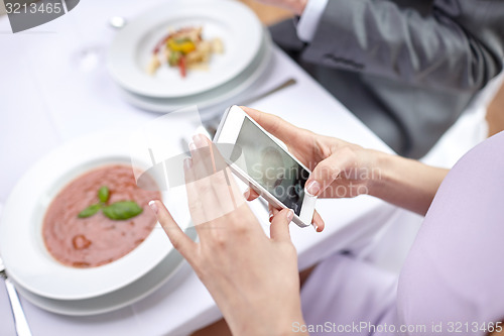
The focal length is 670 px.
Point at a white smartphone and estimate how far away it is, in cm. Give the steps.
Pixel: (264, 164)
Edges: (223, 116), (311, 219)
Span in the image = sqrt((311 - 223)**2 + (219 - 116)**2) = 135 px
Real span ~ 12.6 cm
Distance = focal length * real span / span in the image = 670 * 12.6 / 135 = 62.5 cm
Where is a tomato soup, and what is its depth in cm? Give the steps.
Pixel: (97, 226)
Edges: (48, 250), (154, 182)
Span in the image = sqrt((154 - 48)**2 + (250 - 182)**2) = 126 px
Real span ~ 13.4 cm
Distance = focal length * real span / span in the image = 670 * 13.4 / 126 = 71.3 cm
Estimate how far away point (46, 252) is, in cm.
69.3
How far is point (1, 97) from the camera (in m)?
0.85
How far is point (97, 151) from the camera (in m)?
0.77
